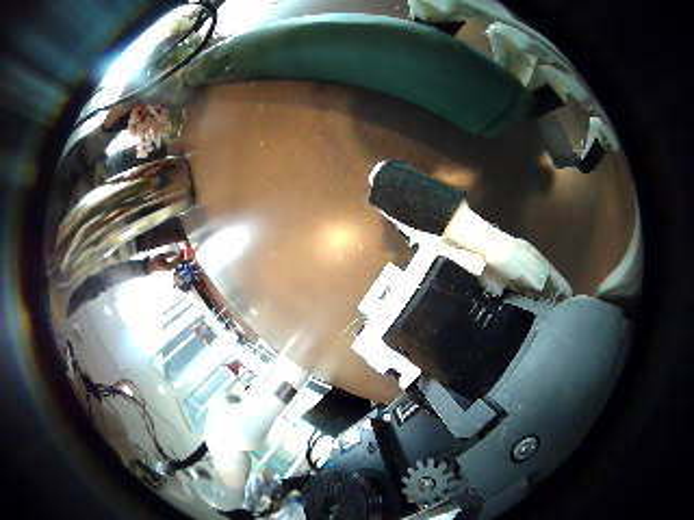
1. How far away does the point at (298, 373) sit from the point where this was shot?
A) 0.48 m B) 0.31 m C) 0.20 m D) 0.73 m
B)
2. How much further from the lens than the point at (319, 215) is the point at (283, 261)?
A) 0.02 m B) 0.04 m
B)
3. Which of these two is further from the camera: the point at (283, 343), the point at (358, 146)?
A) the point at (283, 343) B) the point at (358, 146)
A)
4. I need to know: is the point at (315, 174) over 0.05 m from the camera?
A) Yes B) No
A)
